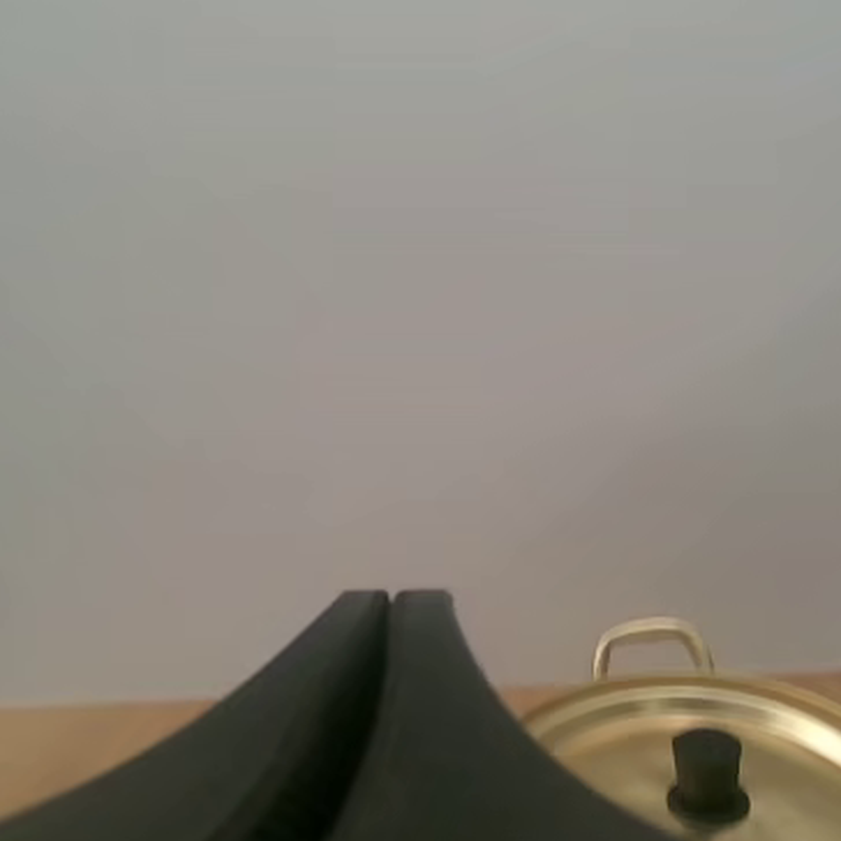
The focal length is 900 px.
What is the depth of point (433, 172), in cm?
44.0
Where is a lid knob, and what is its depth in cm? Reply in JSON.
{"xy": [708, 798], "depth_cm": 30.1}
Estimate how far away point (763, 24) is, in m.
0.420
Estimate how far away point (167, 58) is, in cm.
42.3
